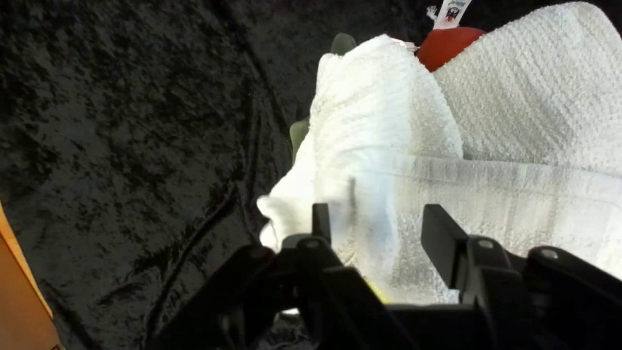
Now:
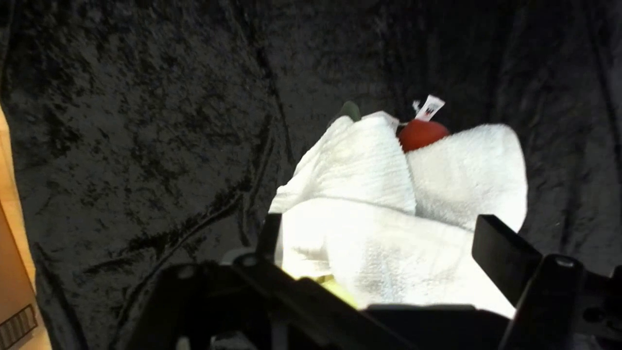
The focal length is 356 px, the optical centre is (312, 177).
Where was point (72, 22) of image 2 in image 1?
[17, 27]
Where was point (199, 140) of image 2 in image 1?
[177, 130]
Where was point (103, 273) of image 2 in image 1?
[117, 303]
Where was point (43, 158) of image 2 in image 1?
[27, 186]
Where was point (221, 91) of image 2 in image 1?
[186, 64]
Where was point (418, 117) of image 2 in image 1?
[437, 27]
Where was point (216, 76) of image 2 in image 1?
[176, 47]
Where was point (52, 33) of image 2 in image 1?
[3, 46]
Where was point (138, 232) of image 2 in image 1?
[140, 250]
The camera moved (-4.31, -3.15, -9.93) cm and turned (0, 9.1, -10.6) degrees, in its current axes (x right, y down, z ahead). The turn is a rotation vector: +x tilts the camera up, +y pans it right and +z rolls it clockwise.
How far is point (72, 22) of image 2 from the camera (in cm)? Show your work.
Match in image 1: (17, 27)
Lens distortion: small
Without the rotation = (17, 27) rotated by (0, -9.1, 10.6) degrees = (-53, -62)
Shift in x = -53 - 72 = -125 px
Pixels from centre = -53 - 312 = -365 px
Depth = (focal length × move right - pixels from centre × move ahead) / shift = (356 × (-4.31) - (-365) × (-9.93)) / (-125) = (-1534.36 - 3624.45) / (-125) = -5158.81 / (-125) = 41.3 cm
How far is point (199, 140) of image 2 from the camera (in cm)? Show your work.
Match in image 1: (177, 130)
Lens distortion: small
Without the rotation = (177, 130) rotated by (0, -9.1, 10.6) degrees = (120, 95)
Shift in x = 120 - 199 = -79 px
Pixels from centre = 120 - 312 = -192 px
Depth = (focal length × move right - pixels from centre × move ahead) / shift = (356 × (-4.31) - (-192) × (-9.93)) / (-79) = (-1534.36 - 1906.56) / (-79) = -3440.92 / (-79) = 43.6 cm
